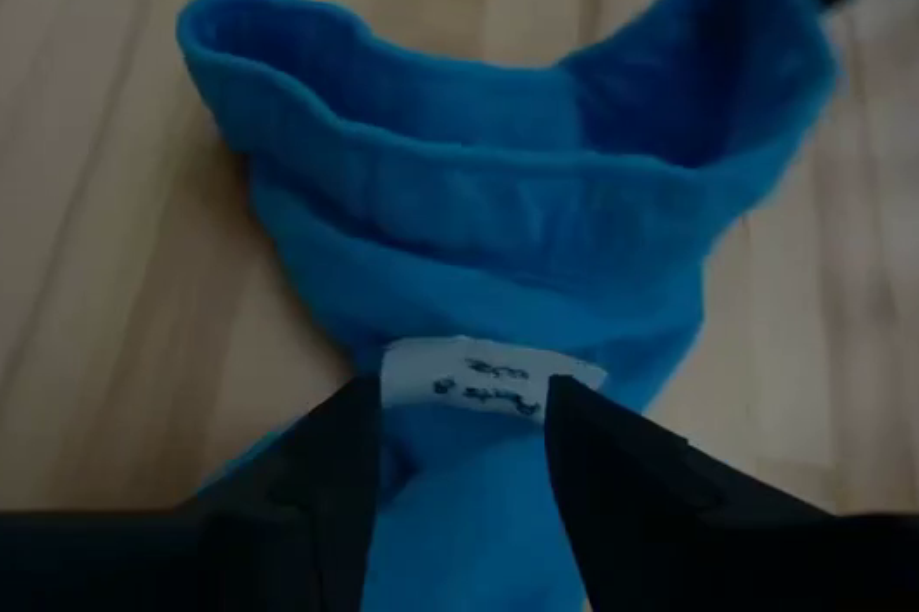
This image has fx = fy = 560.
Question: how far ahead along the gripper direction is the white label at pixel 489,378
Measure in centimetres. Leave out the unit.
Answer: 3.5

